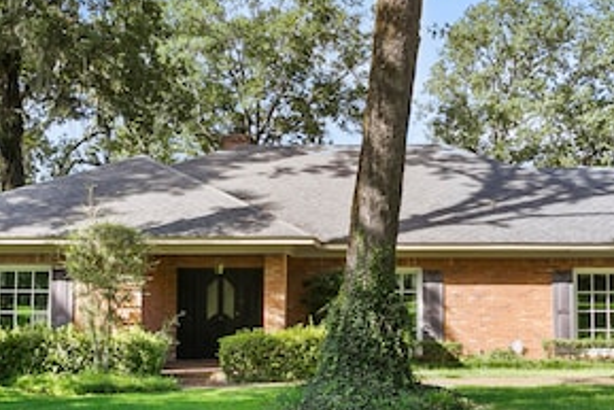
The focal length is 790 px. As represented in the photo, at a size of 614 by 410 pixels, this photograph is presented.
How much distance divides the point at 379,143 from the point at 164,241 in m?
6.63

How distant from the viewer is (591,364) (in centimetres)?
1477

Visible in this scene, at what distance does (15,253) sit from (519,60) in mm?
26894

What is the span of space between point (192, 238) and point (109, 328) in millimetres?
2279

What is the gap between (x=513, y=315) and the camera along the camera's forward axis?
50.8 ft

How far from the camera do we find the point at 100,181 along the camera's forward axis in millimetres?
17663

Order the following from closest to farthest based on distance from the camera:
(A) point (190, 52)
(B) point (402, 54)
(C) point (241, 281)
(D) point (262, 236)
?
1. (B) point (402, 54)
2. (D) point (262, 236)
3. (C) point (241, 281)
4. (A) point (190, 52)

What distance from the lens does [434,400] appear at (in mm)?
8332

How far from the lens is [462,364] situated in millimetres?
14775

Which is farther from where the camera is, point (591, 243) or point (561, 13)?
point (561, 13)

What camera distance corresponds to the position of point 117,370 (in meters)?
12.6

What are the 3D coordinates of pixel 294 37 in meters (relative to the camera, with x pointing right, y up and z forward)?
(-0.45, 6.30, 30.08)

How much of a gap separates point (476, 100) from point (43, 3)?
21.7m

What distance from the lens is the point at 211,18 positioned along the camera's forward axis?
99.9 feet

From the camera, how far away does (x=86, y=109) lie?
895 inches

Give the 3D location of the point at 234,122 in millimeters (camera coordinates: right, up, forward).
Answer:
(-2782, 3202, 31061)

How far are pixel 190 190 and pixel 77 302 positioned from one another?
3558 millimetres

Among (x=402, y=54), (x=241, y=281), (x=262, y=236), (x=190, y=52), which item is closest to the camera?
(x=402, y=54)

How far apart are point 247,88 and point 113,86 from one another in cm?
945

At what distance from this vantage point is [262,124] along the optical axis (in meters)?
31.1

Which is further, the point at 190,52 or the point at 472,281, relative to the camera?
the point at 190,52

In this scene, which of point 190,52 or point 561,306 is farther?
point 190,52

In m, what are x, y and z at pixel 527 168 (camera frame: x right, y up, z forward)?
(5.69, 0.92, 20.15)
